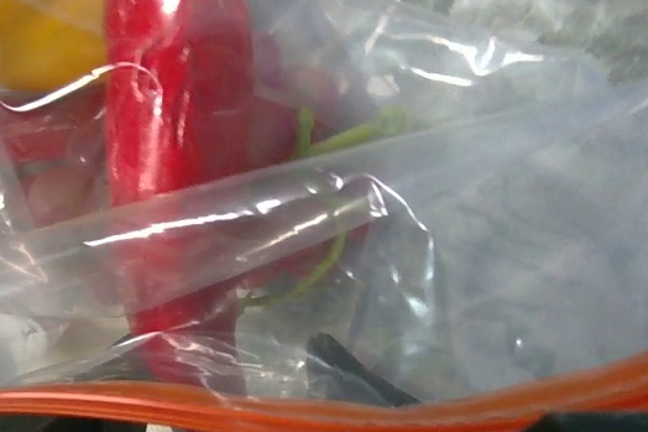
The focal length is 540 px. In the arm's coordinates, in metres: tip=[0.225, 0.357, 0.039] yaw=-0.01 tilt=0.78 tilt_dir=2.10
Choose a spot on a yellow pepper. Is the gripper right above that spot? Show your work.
Yellow pepper: pixel (20, 29)
Going straight down, the gripper lands at: (262, 324)
Gap right in the picture ~ -0.051 m
Gap up in the picture ~ 0.083 m
Picture right, in the arm's axes = (cos(yaw), sin(yaw)) = (cos(-0.01), sin(-0.01)) = (1.000, -0.010)
Picture up, in the arm's axes = (-sin(yaw), cos(yaw)) = (0.010, 1.000)
Move = gap right * picture right + gap up * picture up = -0.051 * (1.000, -0.010) + 0.083 * (0.010, 1.000) = (-0.050, 0.084) m
New position = tip + move = (0.225, 0.357) + (-0.050, 0.084) = (0.175, 0.441) m
Length of the move = sqrt((-0.050)**2 + 0.084**2) = 0.098 m
Lined up (within 0.02 m)? 0.098 >= 0.02, so no
